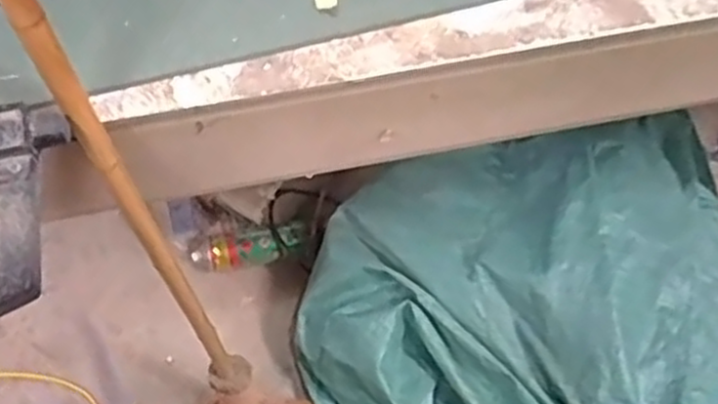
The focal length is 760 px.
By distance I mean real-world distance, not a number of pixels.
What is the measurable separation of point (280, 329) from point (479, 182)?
416 mm

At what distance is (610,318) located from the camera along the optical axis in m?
1.099

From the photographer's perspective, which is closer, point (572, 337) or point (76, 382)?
point (572, 337)

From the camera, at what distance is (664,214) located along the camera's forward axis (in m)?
1.221

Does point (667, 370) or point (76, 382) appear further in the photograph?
point (76, 382)

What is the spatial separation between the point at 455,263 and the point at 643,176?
306mm

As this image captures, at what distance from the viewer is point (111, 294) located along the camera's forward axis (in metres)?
1.331

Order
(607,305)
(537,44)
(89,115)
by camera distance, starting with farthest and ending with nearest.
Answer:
(607,305) > (537,44) > (89,115)

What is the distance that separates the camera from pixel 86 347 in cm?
129.5

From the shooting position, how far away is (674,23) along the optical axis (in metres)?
0.697

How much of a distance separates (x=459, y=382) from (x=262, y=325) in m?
0.350

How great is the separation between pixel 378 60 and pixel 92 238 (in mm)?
861

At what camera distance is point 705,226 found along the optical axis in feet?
4.139

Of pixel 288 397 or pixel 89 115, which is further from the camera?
pixel 288 397

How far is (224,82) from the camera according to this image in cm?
62.0

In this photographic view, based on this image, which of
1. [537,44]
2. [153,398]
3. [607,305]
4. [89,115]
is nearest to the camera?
[89,115]

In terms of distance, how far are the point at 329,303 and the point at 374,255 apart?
0.347 feet

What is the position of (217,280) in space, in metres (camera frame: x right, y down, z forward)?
(-0.249, 0.138, 1.309)

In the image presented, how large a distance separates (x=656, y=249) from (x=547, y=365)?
240mm

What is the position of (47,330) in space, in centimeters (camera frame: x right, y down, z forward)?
(-55.0, 22.7, 127.8)

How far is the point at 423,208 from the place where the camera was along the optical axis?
1273mm

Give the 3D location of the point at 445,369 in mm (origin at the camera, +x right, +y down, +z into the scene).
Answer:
(127, 253, 1168)

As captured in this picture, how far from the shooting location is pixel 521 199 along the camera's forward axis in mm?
1271
